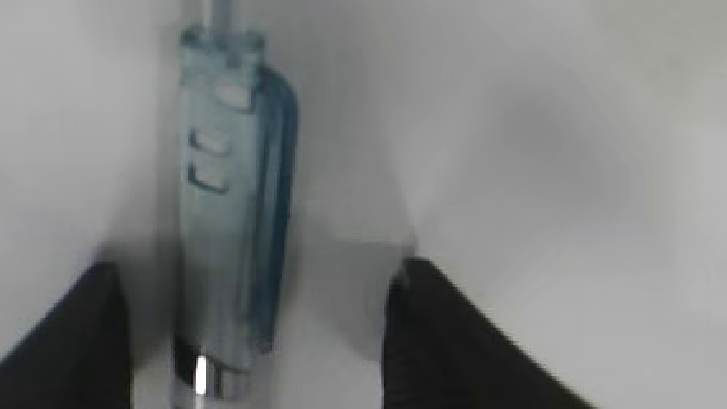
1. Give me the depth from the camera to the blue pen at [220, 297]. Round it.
11 cm
